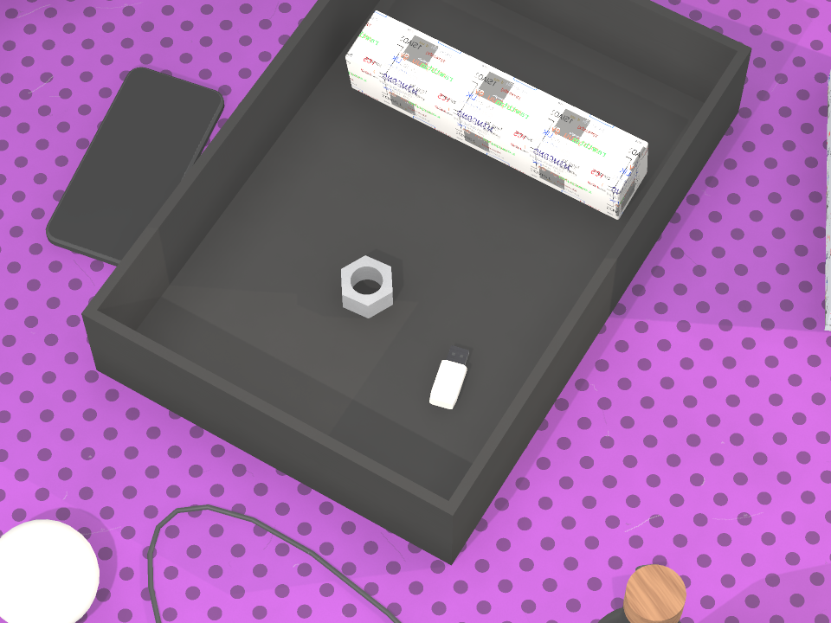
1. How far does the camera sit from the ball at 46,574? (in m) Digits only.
1.36
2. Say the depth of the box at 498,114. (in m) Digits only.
1.52
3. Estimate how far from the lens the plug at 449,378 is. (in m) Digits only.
1.47
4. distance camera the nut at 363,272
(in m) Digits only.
1.51
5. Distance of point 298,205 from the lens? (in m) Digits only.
1.54
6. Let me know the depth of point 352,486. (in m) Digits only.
1.41
